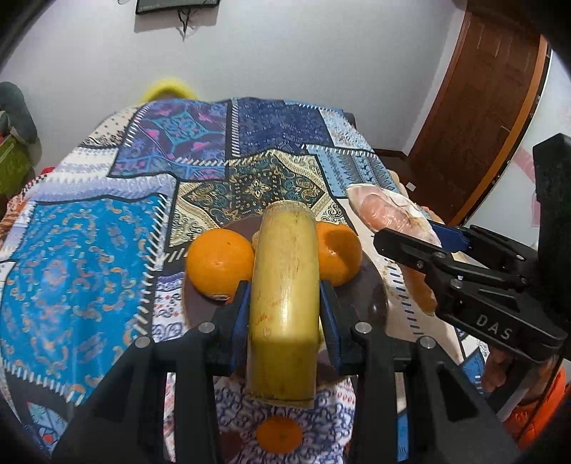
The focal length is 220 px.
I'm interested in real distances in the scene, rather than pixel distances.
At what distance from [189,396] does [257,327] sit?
1.76 inches

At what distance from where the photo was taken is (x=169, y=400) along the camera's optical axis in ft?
0.36

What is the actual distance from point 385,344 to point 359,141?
0.47 m

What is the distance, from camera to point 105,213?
0.676 ft

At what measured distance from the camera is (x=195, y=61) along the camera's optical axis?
30.87 inches

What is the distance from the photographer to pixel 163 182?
0.26m

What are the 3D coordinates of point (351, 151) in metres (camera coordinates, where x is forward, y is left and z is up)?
(0.424, -0.137, 0.164)

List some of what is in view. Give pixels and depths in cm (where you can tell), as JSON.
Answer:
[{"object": "small orange", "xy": [278, 433]}, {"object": "dark plate", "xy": [371, 289], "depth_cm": 20.9}, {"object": "wooden door", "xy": [481, 106]}, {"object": "patchwork bedspread", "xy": [82, 250]}]

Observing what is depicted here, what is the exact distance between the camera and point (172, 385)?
0.11m

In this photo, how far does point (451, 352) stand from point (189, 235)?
1.144ft

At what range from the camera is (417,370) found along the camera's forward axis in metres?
0.05

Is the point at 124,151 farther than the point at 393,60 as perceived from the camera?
No

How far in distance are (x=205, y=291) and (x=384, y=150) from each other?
6.968 ft

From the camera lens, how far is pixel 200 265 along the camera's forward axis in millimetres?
161

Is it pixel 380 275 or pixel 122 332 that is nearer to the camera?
pixel 122 332

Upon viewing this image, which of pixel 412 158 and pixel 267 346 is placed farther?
pixel 412 158

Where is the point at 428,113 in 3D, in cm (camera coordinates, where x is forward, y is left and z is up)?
(150.6, -132.3, 108.4)

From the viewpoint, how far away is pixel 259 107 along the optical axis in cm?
45.1
